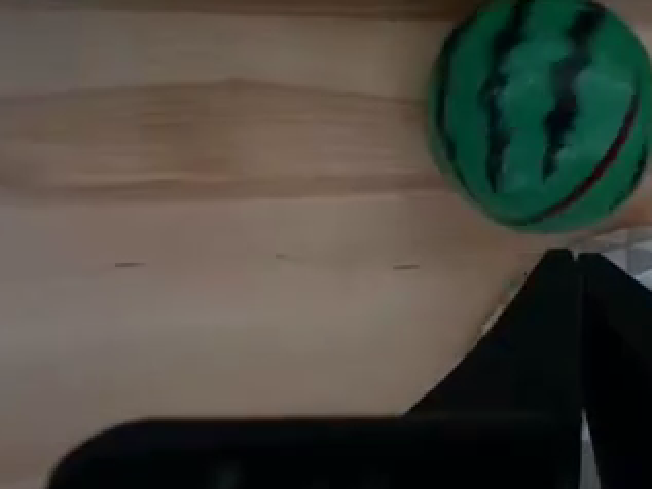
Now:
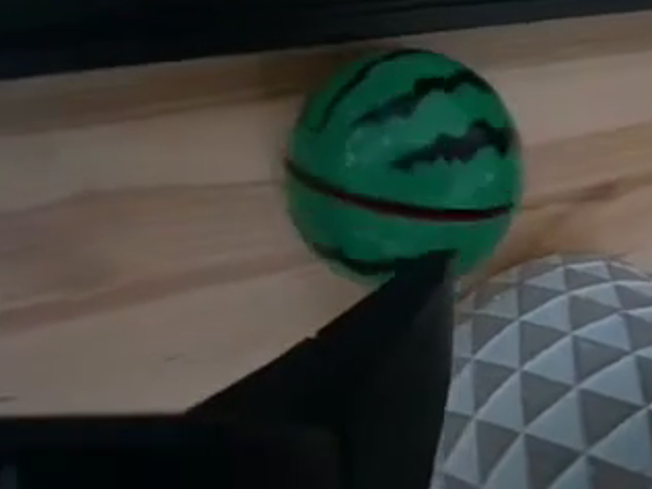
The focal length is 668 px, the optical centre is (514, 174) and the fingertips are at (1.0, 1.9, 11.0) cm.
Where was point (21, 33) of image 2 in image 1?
out of view
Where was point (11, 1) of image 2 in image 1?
out of view
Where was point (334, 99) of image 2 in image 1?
[486, 29]
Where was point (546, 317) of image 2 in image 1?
out of view
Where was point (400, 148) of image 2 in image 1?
[543, 90]
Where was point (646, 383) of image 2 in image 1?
out of view
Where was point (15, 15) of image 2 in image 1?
out of view
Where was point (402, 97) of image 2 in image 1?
[553, 38]
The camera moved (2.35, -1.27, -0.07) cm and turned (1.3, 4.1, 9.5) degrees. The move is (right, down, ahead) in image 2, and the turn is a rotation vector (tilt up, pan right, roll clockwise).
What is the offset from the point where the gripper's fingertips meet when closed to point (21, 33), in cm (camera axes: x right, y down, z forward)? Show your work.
Same point in image 1: out of view, so can't triangulate
Depth by eye ≈ 14.4 cm
Right of the camera ≈ -10.8 cm
Down from the camera ≈ -3.1 cm
From the fingertips = (right, down, depth) − fingertips = (-10.8, -3.1, 14.4) − (1.0, 1.9, 11.0) = (-11.8, -5.0, 3.4) cm
Between the fingers? no
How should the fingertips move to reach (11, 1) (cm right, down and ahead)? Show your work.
Same point in image 1: out of view, so can't triangulate
Depth by eye ≈ 14.3 cm
Right of the camera ≈ -10.9 cm
Down from the camera ≈ -3.8 cm
From the fingertips = (right, down, depth) − fingertips = (-10.9, -3.8, 14.3) − (1.0, 1.9, 11.0) = (-11.9, -5.7, 3.3) cm
Between the fingers? no
